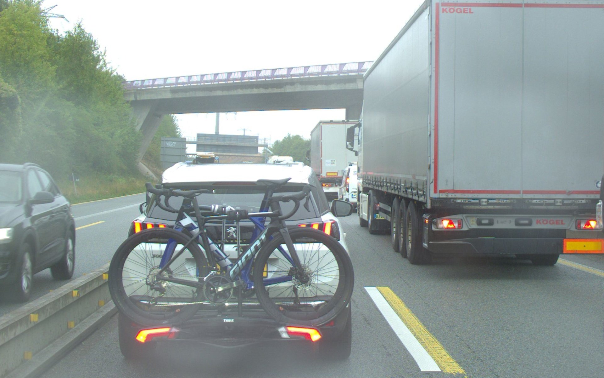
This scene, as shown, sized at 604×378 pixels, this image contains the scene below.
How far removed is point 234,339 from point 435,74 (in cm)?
828

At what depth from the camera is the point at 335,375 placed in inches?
280

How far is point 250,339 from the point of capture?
712cm

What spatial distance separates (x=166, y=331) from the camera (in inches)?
279

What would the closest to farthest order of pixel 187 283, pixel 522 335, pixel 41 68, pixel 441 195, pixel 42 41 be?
1. pixel 187 283
2. pixel 522 335
3. pixel 441 195
4. pixel 41 68
5. pixel 42 41

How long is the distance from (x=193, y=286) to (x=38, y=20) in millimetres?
57089

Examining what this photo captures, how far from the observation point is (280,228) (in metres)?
7.09

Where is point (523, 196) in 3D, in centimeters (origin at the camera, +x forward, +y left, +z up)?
(1458, -302, -15)

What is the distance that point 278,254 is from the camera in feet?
23.7

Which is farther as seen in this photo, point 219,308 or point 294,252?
point 294,252

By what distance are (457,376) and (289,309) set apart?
1628 millimetres

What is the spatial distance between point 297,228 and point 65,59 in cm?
6977

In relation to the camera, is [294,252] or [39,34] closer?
[294,252]

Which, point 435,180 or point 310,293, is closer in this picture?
point 310,293

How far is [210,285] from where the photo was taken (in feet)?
23.5

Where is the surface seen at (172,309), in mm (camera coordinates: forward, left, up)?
(7136, 846, -815)

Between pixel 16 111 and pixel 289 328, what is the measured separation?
42.4m

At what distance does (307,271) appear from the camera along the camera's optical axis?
286 inches

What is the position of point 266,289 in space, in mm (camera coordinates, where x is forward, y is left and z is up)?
(7210, 226, -693)

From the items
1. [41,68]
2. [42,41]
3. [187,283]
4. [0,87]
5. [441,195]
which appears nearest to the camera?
[187,283]

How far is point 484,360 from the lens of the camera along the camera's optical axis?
8.74 meters

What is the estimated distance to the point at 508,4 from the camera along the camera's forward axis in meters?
14.6

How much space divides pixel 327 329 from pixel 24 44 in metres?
56.3
